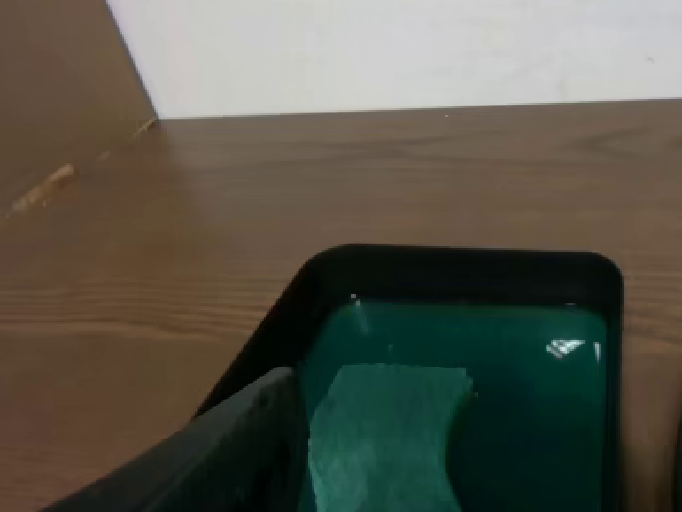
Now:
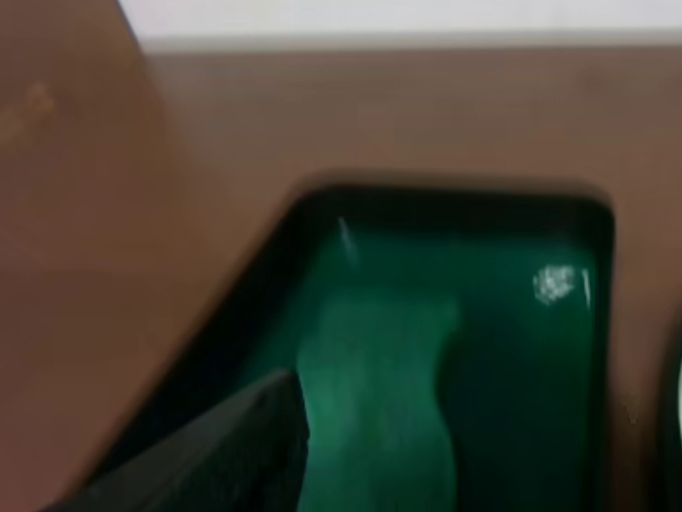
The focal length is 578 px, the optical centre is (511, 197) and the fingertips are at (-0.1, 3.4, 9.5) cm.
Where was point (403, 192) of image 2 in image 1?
[412, 257]
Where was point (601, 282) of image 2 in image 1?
[611, 347]
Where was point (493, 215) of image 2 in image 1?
[502, 279]
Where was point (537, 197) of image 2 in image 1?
[545, 260]
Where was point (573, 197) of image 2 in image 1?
[581, 255]
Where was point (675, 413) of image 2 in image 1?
out of view
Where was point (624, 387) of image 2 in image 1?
[638, 456]
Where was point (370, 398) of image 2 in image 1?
[380, 475]
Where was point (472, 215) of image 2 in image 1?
[481, 279]
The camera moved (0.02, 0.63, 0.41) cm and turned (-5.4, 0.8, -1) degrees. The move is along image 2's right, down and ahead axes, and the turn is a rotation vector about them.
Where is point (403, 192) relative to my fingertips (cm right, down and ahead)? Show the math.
Match in image 1: (412, 257)
Lens distortion: small
Corrected for the turn = (412, 257) rotated by (5.4, -0.8, 1) degrees = (404, 201)
Parallax in y = 201 - 192 = 9 px, too small to triangulate
Depth ~ 33.9 cm
Right of the camera = (x - centre x) * depth / focal length = (403 - 511) * 33.9 / 578 = -6.3 cm
Down from the camera = (y - centre y) * depth / focal length = (192 - 197) * 33.9 / 578 = -0.3 cm
From the fingertips = (right, down, depth) - fingertips = (-6.3, -0.3, 33.9) - (-0.1, 3.4, 9.5) = (-6.2, -3.7, 24.4) cm
Between the fingers? no
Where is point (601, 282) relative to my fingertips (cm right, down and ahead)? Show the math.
Match in image 1: (611, 347)
Lens distortion: small
Corrected for the turn = (611, 347) rotated by (5.4, -0.8, 1) degrees = (599, 291)
Parallax in y = 291 - 282 = 9 px, too small to triangulate
Depth ~ 31.2 cm
Right of the camera = (x - centre x) * depth / focal length = (601 - 511) * 31.2 / 578 = 4.9 cm
Down from the camera = (y - centre y) * depth / focal length = (282 - 197) * 31.2 / 578 = 4.6 cm
From the fingertips = (right, down, depth) - fingertips = (4.9, 4.6, 31.2) - (-0.1, 3.4, 9.5) = (5.0, 1.2, 21.7) cm
Between the fingers? no
